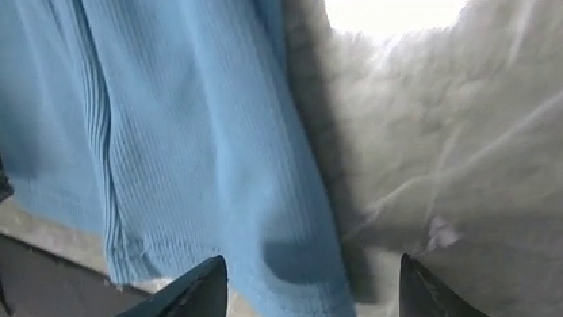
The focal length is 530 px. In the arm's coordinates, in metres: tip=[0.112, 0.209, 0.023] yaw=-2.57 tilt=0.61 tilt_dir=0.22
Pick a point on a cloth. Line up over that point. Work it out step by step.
Cloth: at (107, 11)
Going straight down, the gripper lands at: (313, 270)
Gap right in the picture ≈ -0.066 m
Gap up in the picture ≈ 0.060 m
Picture right, in the arm's axes = (cos(yaw), sin(yaw)) = (cos(-2.57), sin(-2.57)) = (-0.841, -0.541)
Picture up, in the arm's axes = (-sin(yaw), cos(yaw)) = (0.541, -0.841)
Move = gap right · picture right + gap up · picture up = -0.066 · (-0.841, -0.541) + 0.060 · (0.541, -0.841) = (0.088, -0.015) m
Target = tip + move = (0.112, 0.209) + (0.088, -0.015) = (0.200, 0.194) m
Length of the move = √(0.088² + (-0.015)²) = 0.089 m
Lined up before the move (within 0.02 m)? 0.089 ≥ 0.02, so no
